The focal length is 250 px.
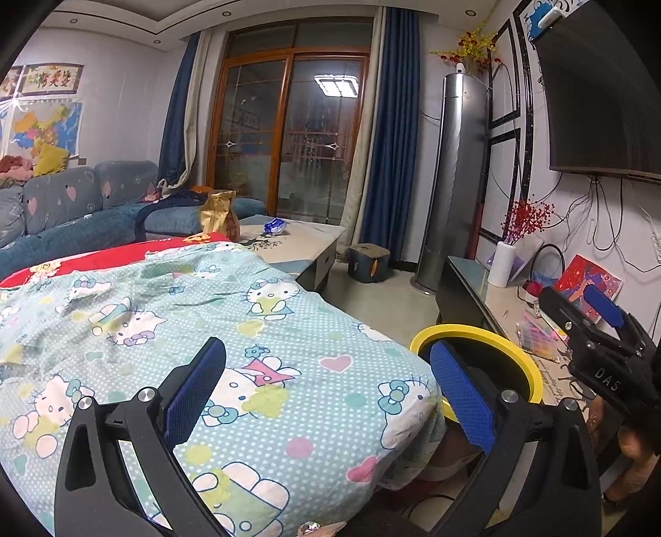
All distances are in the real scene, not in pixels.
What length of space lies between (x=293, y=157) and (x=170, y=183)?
1.363 m

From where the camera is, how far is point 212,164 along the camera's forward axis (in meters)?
2.503

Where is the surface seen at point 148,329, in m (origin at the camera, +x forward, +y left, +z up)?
(0.271, 0.242, -0.077)

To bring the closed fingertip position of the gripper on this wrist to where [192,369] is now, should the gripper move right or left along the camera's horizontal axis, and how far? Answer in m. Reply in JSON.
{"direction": "left", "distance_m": 0.049}

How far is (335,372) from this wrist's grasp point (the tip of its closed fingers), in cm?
14.6

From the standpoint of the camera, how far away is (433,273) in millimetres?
1844

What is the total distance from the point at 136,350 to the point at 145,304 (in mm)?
106

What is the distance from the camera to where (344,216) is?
2.161m

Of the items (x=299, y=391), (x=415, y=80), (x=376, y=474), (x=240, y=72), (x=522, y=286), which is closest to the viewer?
(x=376, y=474)

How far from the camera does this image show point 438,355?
0.103 metres

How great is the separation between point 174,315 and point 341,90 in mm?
2620

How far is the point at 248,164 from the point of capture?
8.212ft

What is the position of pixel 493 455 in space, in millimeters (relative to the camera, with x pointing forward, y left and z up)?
(41, -42, -46)

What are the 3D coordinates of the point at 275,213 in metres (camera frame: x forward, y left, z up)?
(2.624, 0.564, 0.622)

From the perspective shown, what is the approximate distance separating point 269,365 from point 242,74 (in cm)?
310.3

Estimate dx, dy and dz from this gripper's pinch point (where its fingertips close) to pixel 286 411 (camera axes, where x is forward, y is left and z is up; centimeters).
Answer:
(7.1, 3.8, -9.1)

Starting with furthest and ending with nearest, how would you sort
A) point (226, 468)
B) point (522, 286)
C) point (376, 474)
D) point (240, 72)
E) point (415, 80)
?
point (240, 72) > point (415, 80) > point (522, 286) > point (376, 474) > point (226, 468)

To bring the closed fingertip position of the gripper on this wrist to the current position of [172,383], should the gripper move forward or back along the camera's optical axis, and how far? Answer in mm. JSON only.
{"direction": "back", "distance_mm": 63}

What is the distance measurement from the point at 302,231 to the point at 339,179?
1171 mm

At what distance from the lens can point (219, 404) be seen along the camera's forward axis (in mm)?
195

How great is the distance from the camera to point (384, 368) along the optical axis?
0.886 ft

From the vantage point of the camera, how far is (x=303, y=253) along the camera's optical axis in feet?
3.677

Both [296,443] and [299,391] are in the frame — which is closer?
[296,443]

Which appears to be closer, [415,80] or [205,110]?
[415,80]

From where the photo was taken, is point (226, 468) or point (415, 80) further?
point (415, 80)

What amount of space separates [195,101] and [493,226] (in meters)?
3.145

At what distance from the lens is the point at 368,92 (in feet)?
5.713
